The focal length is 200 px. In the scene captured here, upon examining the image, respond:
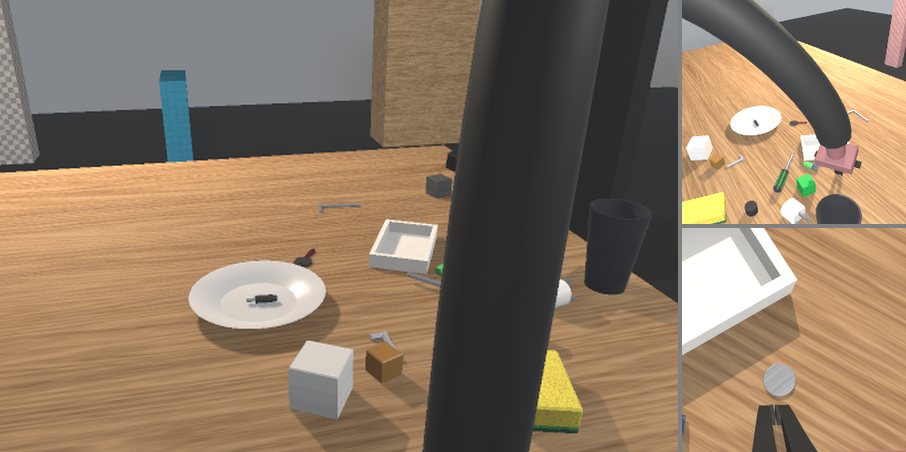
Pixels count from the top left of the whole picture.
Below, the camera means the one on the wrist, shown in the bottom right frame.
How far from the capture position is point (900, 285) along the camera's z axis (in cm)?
15.0

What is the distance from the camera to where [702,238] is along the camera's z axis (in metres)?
0.123

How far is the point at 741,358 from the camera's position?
0.395 ft

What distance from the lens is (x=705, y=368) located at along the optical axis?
0.115m

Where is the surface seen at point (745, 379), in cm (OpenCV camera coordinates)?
(-3.1, 2.5, 11.9)

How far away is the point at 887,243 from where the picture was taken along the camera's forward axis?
6.04 inches

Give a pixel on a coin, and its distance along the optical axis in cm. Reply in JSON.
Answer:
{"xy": [779, 379], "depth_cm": 12.2}

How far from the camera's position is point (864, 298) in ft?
0.471

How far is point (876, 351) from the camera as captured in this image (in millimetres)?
139

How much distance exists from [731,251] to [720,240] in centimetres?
1.1

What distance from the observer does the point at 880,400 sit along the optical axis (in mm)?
135

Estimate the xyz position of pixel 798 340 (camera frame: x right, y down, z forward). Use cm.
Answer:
(0.2, 0.0, 13.0)
